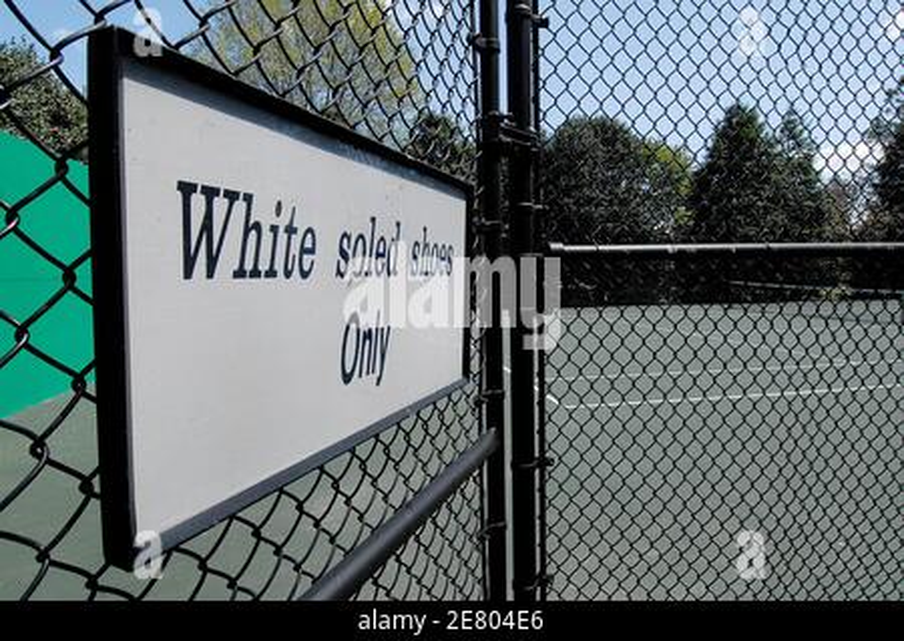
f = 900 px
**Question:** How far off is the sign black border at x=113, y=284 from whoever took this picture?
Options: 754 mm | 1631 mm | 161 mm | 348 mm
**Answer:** 754 mm

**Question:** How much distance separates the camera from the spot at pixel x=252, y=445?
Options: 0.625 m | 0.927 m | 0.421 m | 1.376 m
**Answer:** 0.927 m

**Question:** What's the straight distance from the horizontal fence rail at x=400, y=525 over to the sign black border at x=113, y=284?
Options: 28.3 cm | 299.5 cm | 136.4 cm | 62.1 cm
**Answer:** 62.1 cm

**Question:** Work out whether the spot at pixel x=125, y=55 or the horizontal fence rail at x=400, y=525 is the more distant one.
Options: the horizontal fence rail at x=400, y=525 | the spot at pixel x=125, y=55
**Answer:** the horizontal fence rail at x=400, y=525

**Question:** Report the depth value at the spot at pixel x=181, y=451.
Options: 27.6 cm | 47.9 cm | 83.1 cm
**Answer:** 83.1 cm

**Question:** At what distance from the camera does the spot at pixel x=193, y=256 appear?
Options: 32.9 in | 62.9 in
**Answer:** 32.9 in

